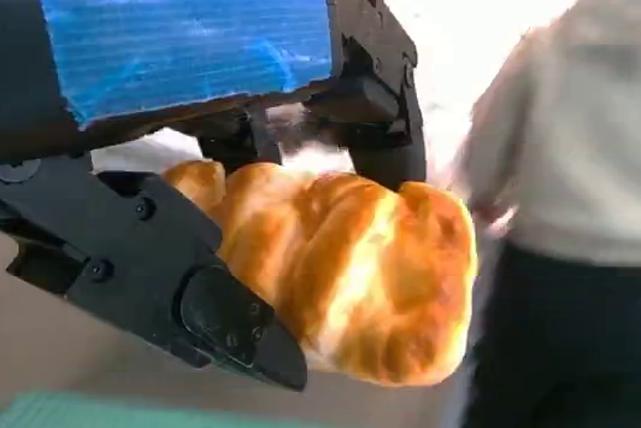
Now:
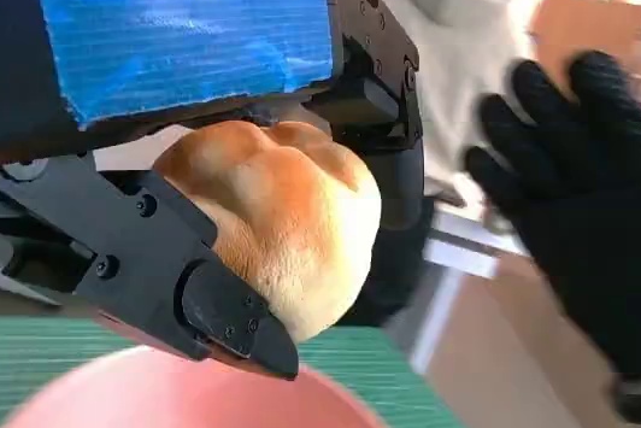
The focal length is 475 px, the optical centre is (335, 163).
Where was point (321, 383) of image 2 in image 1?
out of view
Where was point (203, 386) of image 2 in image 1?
out of view
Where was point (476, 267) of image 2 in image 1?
out of view
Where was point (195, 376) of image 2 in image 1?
out of view
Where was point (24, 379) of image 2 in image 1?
out of view
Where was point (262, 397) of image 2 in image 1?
out of view
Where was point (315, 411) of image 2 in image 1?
out of view
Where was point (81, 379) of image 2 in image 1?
out of view
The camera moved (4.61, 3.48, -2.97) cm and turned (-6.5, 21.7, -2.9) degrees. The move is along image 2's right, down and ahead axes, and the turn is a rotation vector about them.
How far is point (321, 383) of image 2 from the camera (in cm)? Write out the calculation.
Same point in image 1: out of view, so can't triangulate
Estimated depth ≈ 31.4 cm
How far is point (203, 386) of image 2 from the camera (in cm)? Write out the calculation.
Same point in image 1: out of view, so can't triangulate
Estimated depth ≈ 30.4 cm
